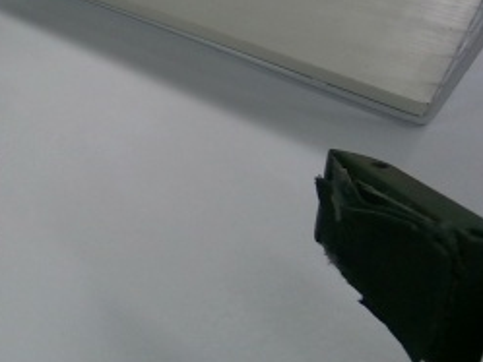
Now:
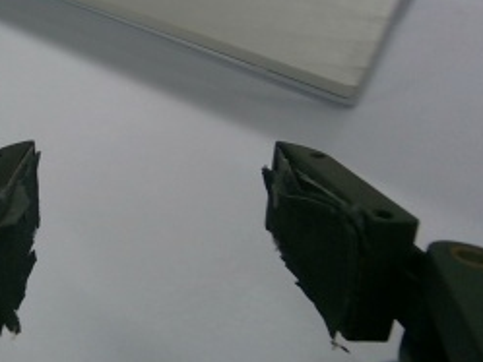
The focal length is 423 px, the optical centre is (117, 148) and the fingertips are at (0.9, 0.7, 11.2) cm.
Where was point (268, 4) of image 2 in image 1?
[325, 14]
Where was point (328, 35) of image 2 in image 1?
[395, 48]
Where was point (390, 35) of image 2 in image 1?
[470, 50]
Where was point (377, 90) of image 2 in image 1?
[453, 108]
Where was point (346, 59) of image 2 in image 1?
[416, 73]
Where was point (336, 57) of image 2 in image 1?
[405, 71]
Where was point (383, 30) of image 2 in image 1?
[458, 43]
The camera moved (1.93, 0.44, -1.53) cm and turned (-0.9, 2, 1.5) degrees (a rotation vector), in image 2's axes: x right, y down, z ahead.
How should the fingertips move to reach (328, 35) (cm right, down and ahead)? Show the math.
In image 1: (395, 48)
Lens distortion: small
With the camera's turn undone = (395, 48) rotated by (0.9, -2, -1.5) degrees = (373, 36)
Disparity in x = 373 - 328 = 45 px
Pixels from centre = 373 - 117 = 256 px
Depth = (focal length * move right - pixels from centre * move ahead) / disparity = (423 * 1.93 - 256 * (-1.53)) / 45 = (816.39 - (-391.68)) / 45 = 1208.07 / 45 = 26.8 cm
Right of the camera = (x - centre x) * depth / focal length = (328 - 117) * 26.8 / 423 = 13.4 cm
Down from the camera = (y - centre y) * depth / focal length = (35 - 148) * 26.8 / 423 = -7.2 cm
From the fingertips = (right, down, depth) - fingertips = (13.4, -7.2, 26.8) - (0.9, 0.7, 11.2) = (12.5, -7.9, 15.6) cm
Between the fingers? no
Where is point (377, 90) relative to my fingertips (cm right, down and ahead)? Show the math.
In image 1: (453, 108)
Lens distortion: small
With the camera's turn undone = (453, 108) rotated by (0.9, -2, -1.5) degrees = (429, 94)
Disparity in x = 429 - 377 = 52 px
Pixels from centre = 429 - 117 = 312 px
Depth = (focal length * move right - pixels from centre * move ahead) / disparity = (423 * 1.93 - 312 * (-1.53)) / 52 = (816.39 - (-477.36)) / 52 = 1293.75 / 52 = 24.9 cm
Right of the camera: about 15.5 cm
Down from the camera: about -3.5 cm
From the fingertips = (right, down, depth) - fingertips = (15.5, -3.5, 24.9) - (0.9, 0.7, 11.2) = (14.6, -4.2, 13.7) cm
Between the fingers? no
